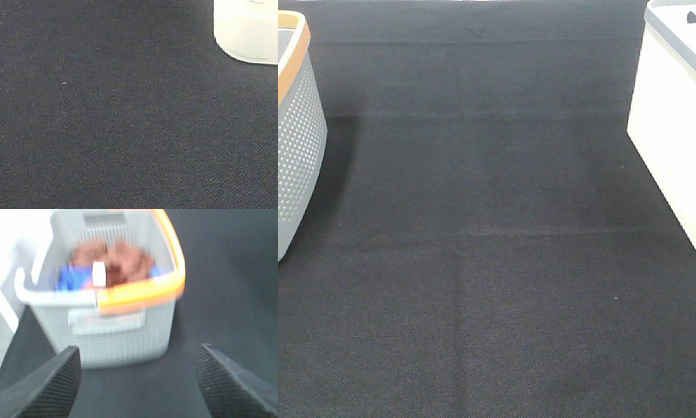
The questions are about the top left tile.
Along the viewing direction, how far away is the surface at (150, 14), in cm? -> 47.3
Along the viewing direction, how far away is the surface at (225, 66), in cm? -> 44.2
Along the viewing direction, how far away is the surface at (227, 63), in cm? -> 44.4
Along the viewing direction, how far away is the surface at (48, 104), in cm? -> 42.1
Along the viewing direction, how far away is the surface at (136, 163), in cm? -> 39.6
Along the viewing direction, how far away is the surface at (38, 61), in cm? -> 44.4
